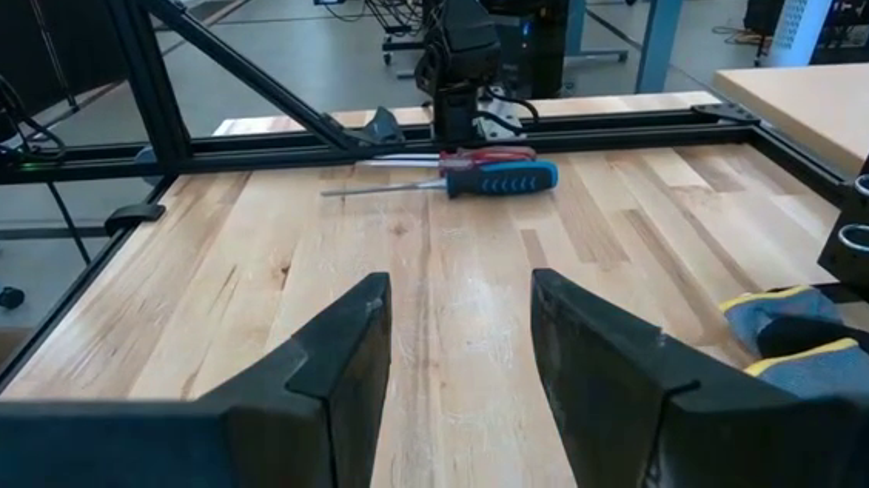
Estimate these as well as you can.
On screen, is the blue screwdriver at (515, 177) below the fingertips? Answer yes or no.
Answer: No.
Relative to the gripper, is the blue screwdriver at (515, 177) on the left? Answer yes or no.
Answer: No.
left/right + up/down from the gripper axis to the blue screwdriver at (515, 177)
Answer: Move 9.9 centimeters to the right and 10.2 centimeters down.
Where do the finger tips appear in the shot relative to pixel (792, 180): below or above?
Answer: In the shot, the finger tips are below pixel (792, 180).
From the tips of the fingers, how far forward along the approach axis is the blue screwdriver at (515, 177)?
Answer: The blue screwdriver at (515, 177) is 41.5 centimeters ahead.
